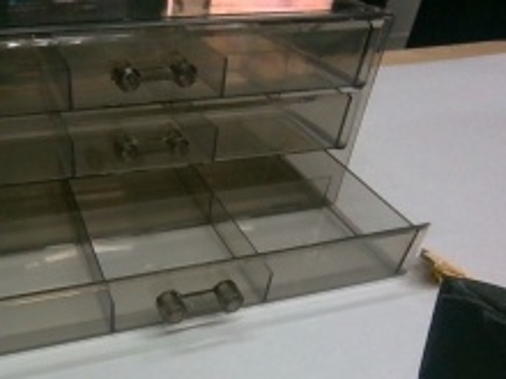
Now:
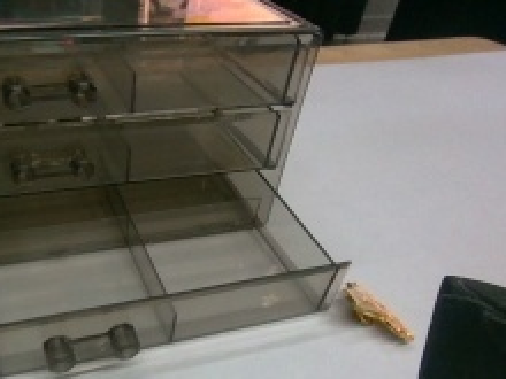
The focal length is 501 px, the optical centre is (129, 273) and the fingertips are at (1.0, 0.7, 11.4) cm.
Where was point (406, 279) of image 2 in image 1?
[476, 246]
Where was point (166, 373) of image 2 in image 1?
[266, 327]
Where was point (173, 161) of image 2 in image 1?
[257, 141]
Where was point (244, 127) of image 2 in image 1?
[318, 109]
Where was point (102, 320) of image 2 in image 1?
[208, 276]
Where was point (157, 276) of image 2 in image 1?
[248, 241]
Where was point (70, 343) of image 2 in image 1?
[180, 297]
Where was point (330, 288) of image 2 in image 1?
[408, 252]
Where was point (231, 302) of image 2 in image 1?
[319, 263]
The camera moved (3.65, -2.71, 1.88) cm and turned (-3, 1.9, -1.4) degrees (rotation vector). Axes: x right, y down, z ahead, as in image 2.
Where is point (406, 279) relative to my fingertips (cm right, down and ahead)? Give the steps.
Same point in image 1: (476, 246)
Lens distortion: small
With the camera's turn undone = (476, 246) rotated by (3, -1.9, 1.4) degrees = (454, 229)
Shift in y = 229 - 279 = -50 px
Pixels from centre = 229 - 273 = -44 px
Depth = (focal length * move down - pixels from centre * move ahead) / shift = (501 * (-2.71) - (-44) * 1.88) / (-50) = (-1357.71 - (-82.72)) / (-50) = -1274.99 / (-50) = 25.5 cm
Right of the camera = (x - centre x) * depth / focal length = (406 - 129) * 25.5 / 501 = 14.1 cm
Down from the camera = (y - centre y) * depth / focal length = (279 - 273) * 25.5 / 501 = 0.3 cm
Offset = (right, down, depth) - fingertips = (14.1, 0.3, 25.5) - (1.0, 0.7, 11.4) = (13.1, -0.4, 14.1) cm
Between the fingers? no
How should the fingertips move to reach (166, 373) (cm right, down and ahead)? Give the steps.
Same point in image 1: (266, 327)
Lens distortion: small
With the camera's turn undone = (266, 327) rotated by (3, -1.9, 1.4) degrees = (247, 303)
Shift in x = 247 - 166 = 81 px
Pixels from centre = 247 - 129 = 118 px
Depth = (focal length * move right - pixels from centre * move ahead) / shift = (501 * 3.65 - 118 * 1.88) / 81 = (1828.65 - 221.84) / 81 = 1606.81 / 81 = 19.8 cm
Right of the camera = (x - centre x) * depth / focal length = (166 - 129) * 19.8 / 501 = 1.5 cm
Down from the camera = (y - centre y) * depth / focal length = (373 - 273) * 19.8 / 501 = 4.0 cm
Offset = (right, down, depth) - fingertips = (1.5, 4.0, 19.8) - (1.0, 0.7, 11.4) = (0.5, 3.3, 8.4) cm
Between the fingers? no
